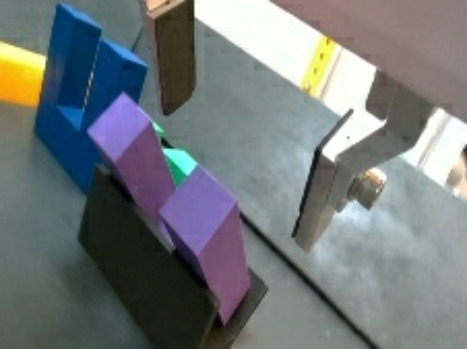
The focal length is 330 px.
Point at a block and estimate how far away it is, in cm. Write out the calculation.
Location: (127, 141)
Endpoints: (117, 175), (158, 141)
Span in pixels = sqrt((158 - 117)**2 + (175 - 141)**2) = 53 px
True span ~ 3.1 cm
Distance from the camera = focal length * true span / span in pixels = 330 * 3.1 / 53 = 19.3 cm
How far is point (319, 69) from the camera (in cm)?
54.6
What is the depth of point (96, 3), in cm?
52.7
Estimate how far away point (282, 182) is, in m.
0.442
